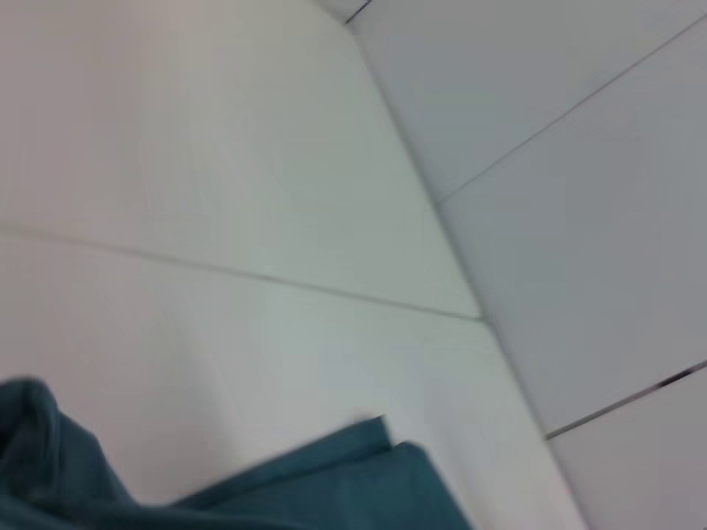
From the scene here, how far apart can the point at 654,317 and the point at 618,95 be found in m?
0.282

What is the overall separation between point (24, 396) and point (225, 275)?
22.0 centimetres

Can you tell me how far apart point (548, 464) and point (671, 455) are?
0.145m

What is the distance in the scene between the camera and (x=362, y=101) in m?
1.057

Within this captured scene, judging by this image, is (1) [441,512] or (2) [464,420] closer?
(1) [441,512]

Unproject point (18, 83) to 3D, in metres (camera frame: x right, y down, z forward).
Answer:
(-0.231, -0.130, 0.479)

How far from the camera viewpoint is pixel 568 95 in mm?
897

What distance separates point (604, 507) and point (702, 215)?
0.368 m

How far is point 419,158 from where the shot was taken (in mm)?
1042

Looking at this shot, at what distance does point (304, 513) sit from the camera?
458mm

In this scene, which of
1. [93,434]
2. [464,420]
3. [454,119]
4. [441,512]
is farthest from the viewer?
[454,119]

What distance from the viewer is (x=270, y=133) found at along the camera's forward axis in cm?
74.7

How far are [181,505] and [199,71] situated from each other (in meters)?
0.456

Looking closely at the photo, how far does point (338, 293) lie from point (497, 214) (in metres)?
0.364

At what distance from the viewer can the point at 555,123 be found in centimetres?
90.6

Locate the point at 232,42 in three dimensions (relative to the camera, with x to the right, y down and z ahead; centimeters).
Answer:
(-13.3, -26.5, 79.4)

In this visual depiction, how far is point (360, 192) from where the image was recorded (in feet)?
2.822

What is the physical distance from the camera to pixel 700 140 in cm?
79.4

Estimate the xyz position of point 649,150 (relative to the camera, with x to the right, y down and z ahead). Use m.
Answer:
(0.369, -0.143, 0.828)

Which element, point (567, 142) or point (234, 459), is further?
point (567, 142)

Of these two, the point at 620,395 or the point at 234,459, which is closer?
the point at 234,459

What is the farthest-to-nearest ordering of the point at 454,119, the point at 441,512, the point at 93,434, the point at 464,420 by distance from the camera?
the point at 454,119
the point at 464,420
the point at 441,512
the point at 93,434

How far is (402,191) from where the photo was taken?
0.984 meters
